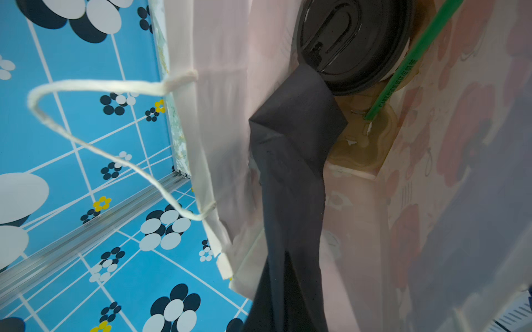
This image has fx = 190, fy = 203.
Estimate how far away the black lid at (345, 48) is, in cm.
13.4
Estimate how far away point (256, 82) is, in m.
0.12
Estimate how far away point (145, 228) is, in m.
0.48
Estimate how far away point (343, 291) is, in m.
0.14
